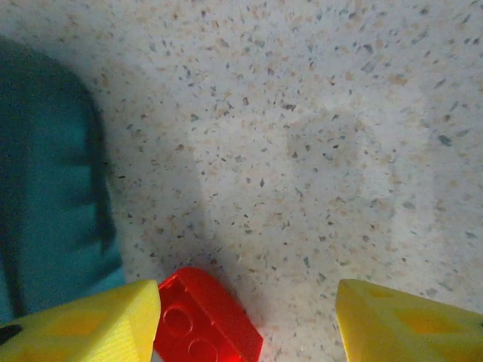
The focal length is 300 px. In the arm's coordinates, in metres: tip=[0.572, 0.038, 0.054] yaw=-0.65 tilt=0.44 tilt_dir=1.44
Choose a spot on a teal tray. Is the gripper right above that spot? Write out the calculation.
Teal tray: at (45, 212)
Going straight down, the gripper lands at: (265, 257)
Offset right in the image ≈ -0.063 m
Offset up in the image ≈ 0.026 m
Image right, in the arm's axes = (cos(yaw), sin(yaw)) = (cos(-0.65), sin(-0.65)) = (0.796, -0.605)
Image up, in the arm's axes = (-sin(yaw), cos(yaw)) = (0.605, 0.796)
Move = offset right × image right + offset up × image up = -0.063 × (0.796, -0.605) + 0.026 × (0.605, 0.796) = (-0.034, 0.059) m
Target = tip + move = (0.572, 0.038) + (-0.034, 0.059) = (0.538, 0.097) m
Length of the move = √((-0.034)² + 0.059²) = 0.068 m
Lined up (within 0.02 m)? 0.068 ≥ 0.02, so no
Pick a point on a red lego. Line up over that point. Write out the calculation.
Red lego: at (207, 320)
Going straight down, the gripper lands at: (265, 257)
Offset right in the image ≈ -0.019 m
Offset up in the image ≈ -0.020 m
Image right, in the arm's axes = (cos(yaw), sin(yaw)) = (cos(-0.65), sin(-0.65)) = (0.796, -0.605)
Image up, in the arm's axes = (-sin(yaw), cos(yaw)) = (0.605, 0.796)
Move = offset right × image right + offset up × image up = -0.019 × (0.796, -0.605) + (-0.020) × (0.605, 0.796) = (-0.027, -0.004) m
Target = tip + move = (0.572, 0.038) + (-0.027, -0.004) = (0.545, 0.034) m
Length of the move = √((-0.027)² + (-0.004)²) = 0.027 m
Lined up to begin with (within 0.02 m)? 0.027 ≥ 0.02, so no
